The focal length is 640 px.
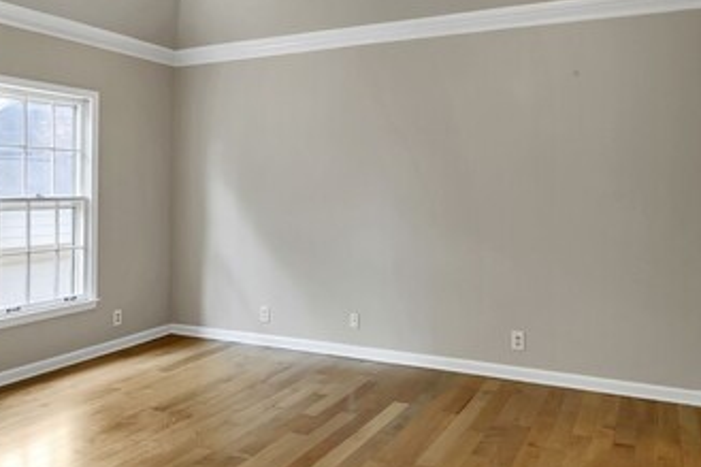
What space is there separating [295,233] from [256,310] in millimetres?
777

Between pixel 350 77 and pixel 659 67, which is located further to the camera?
pixel 350 77

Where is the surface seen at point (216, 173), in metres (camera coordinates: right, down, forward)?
(-1.22, -0.55, 5.70)

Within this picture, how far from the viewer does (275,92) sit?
539cm

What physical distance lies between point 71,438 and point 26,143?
7.26ft

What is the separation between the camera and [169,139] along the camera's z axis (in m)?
5.84

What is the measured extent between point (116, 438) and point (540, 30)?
375 centimetres

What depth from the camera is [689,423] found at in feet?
13.0

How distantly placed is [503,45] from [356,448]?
114 inches

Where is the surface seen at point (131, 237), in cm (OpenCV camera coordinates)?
(-191, 2, 550)

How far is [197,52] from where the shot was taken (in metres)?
5.67

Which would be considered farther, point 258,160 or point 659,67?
point 258,160

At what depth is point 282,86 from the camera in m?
5.36

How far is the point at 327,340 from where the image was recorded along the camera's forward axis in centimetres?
536

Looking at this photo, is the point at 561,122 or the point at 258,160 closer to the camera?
the point at 561,122

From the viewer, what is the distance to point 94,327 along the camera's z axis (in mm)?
5200

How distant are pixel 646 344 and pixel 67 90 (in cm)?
446

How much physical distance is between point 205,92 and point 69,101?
1233mm

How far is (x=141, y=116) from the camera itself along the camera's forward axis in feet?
18.0

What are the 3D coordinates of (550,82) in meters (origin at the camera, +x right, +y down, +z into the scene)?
(1.38, -1.06, 4.46)

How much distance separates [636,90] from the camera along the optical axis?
13.9 ft
